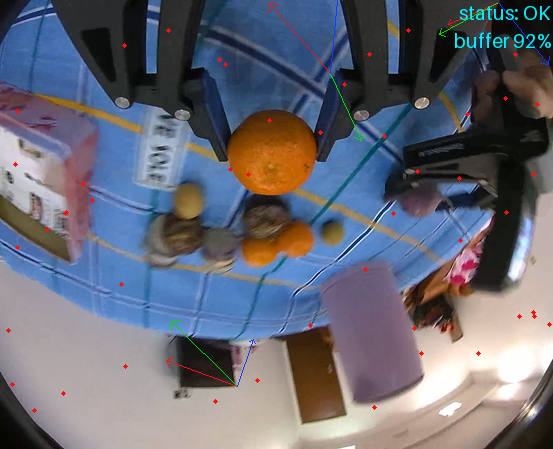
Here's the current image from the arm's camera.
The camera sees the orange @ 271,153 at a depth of 9 centimeters.
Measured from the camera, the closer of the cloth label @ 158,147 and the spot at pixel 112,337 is the cloth label @ 158,147.
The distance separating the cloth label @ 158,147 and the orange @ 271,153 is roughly 10 centimeters.
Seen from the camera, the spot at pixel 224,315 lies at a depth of 29 centimeters.
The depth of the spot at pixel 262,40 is 10 centimeters.
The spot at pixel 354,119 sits 8 centimeters from the camera.
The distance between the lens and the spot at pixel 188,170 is 16 centimeters.
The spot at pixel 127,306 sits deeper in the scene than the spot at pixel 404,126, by 8 centimeters.
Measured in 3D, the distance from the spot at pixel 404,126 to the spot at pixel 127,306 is 39 centimeters.
